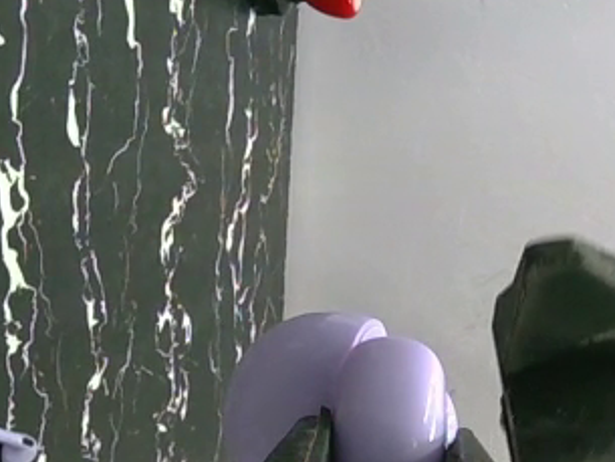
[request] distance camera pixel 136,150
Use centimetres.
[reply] 46.4 centimetres
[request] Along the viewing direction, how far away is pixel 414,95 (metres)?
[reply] 0.732 metres
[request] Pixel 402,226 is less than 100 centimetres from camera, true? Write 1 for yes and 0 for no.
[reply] 1
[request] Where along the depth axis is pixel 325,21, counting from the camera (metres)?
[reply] 0.742 metres
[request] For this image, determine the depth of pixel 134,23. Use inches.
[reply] 17.7 inches
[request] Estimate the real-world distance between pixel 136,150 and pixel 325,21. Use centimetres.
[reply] 33.3 centimetres
